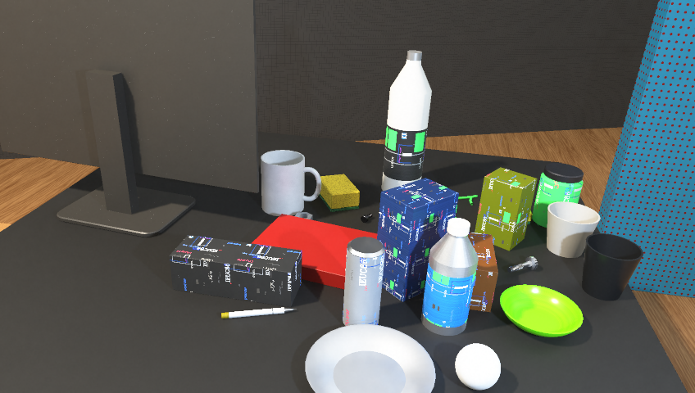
- camera depth of the pen at (256, 313): 79.7cm
- the spot at (208, 226) farther than the box at (412, 232) by: 23.9cm
- the mug at (285, 182) camera range: 105.8cm
